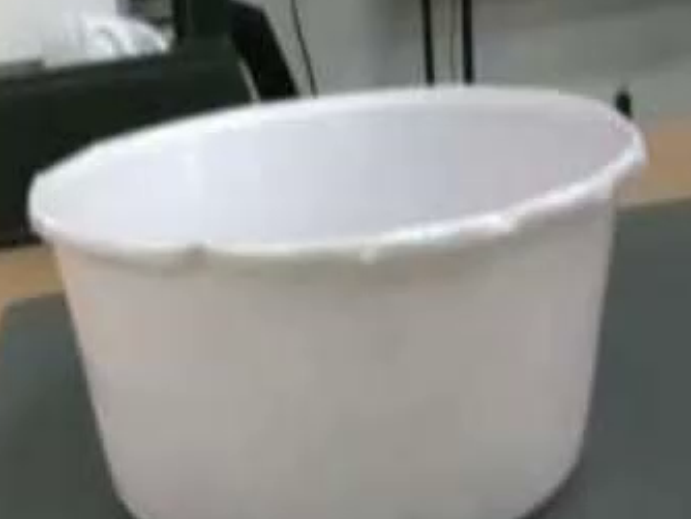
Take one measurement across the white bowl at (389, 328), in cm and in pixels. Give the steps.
Real size ~ 17.8 cm
Edge pixels: (86, 365), (602, 303)
Size in pixels = sqrt((602 - 86)**2 + (365 - 303)**2) = 520 px
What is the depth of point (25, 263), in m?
0.724
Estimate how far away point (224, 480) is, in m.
0.326
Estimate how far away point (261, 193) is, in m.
0.489
